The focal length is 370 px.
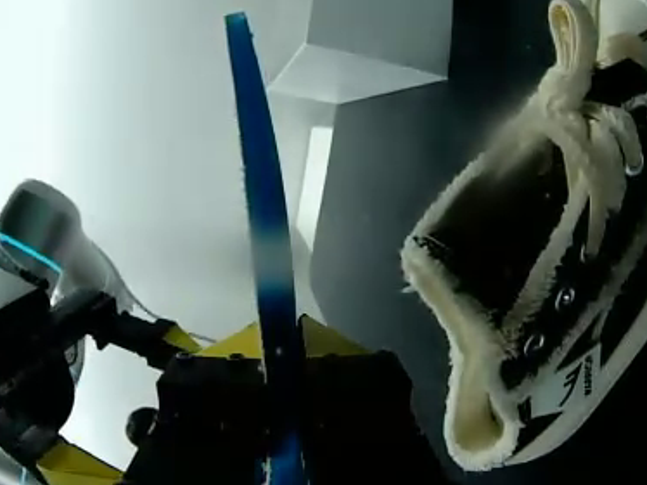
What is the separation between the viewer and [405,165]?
0.39 metres

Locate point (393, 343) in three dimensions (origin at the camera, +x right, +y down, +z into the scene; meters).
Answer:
(0.076, 0.110, 0.381)

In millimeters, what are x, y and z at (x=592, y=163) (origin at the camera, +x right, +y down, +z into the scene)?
(87, -21, 91)

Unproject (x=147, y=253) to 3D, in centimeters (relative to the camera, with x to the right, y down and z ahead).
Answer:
(-79.4, 6.9, 153.5)

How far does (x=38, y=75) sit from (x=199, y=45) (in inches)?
30.58

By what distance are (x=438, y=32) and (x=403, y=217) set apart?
194 millimetres

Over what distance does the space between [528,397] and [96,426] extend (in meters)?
2.31

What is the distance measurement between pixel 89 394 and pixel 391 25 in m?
2.14

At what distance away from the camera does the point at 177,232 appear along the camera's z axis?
5.055 ft

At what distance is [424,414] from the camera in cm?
29.9

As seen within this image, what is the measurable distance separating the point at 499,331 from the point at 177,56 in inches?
60.94

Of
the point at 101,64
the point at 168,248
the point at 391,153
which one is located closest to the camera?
the point at 391,153

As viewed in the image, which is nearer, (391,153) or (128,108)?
(391,153)

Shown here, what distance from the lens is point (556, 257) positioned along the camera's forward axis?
0.10 metres

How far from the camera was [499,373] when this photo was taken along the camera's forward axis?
104mm

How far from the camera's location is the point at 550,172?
0.363ft

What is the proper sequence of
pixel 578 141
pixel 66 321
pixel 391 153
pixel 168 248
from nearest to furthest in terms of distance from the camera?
pixel 578 141
pixel 66 321
pixel 391 153
pixel 168 248

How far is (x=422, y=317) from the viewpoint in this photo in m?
0.33

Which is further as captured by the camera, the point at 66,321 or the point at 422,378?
the point at 422,378

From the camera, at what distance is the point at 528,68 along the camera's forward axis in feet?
0.67

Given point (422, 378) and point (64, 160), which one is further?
point (64, 160)

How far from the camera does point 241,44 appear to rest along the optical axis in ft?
0.29

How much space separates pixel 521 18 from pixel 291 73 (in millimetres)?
276
